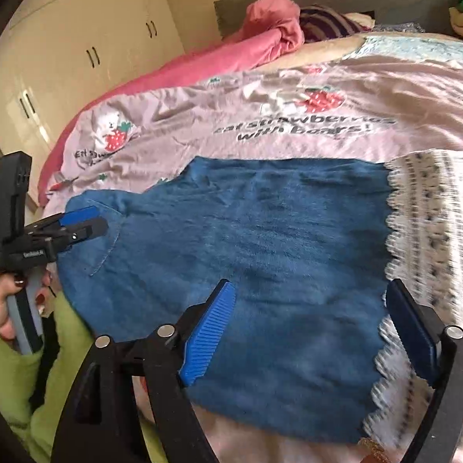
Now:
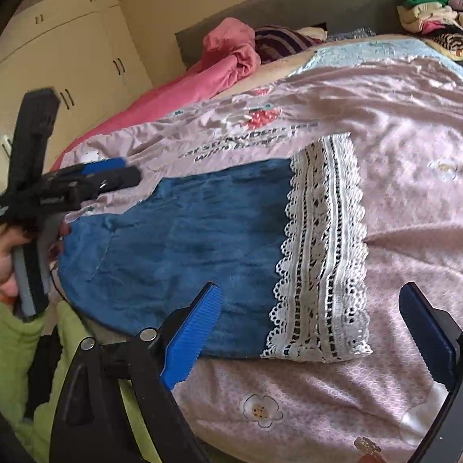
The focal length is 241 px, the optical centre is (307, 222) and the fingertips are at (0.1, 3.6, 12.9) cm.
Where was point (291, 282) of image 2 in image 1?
[402, 352]
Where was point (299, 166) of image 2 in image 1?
[400, 182]
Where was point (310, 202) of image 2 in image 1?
[425, 240]
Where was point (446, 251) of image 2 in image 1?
out of view
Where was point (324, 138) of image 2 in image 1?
[434, 152]
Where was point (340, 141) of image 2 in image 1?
[456, 162]
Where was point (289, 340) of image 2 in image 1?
[398, 428]
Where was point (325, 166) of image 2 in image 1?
[443, 193]
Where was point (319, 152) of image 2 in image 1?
[430, 169]
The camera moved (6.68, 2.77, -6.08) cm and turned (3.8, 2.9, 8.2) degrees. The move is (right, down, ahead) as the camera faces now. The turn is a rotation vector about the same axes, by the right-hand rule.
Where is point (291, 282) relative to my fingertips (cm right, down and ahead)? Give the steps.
In image 1: (402, 352)
Lens distortion: too large to triangulate
Depth by eye ≈ 16.6 cm
Right of the camera = (x - centre x) * depth / focal length = (291 - 307) * 16.6 / 241 = -1.1 cm
Down from the camera = (y - centre y) * depth / focal length = (282 - 222) * 16.6 / 241 = 4.1 cm
Offset = (right, down, depth) - fingertips = (-1.1, 4.1, 16.6) - (0.1, 3.6, 12.9) = (-1.2, 0.5, 3.7) cm
Between the fingers? no
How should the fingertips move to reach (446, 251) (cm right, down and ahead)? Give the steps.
In image 1: out of view, so can't triangulate
Depth by eye ≈ 15.4 cm
Right of the camera ≈ 10.1 cm
Down from the camera ≈ 2.1 cm
Offset = (right, down, depth) - fingertips = (10.1, 2.1, 15.4) - (0.1, 3.6, 12.9) = (10.0, -1.5, 2.5) cm
Between the fingers? no
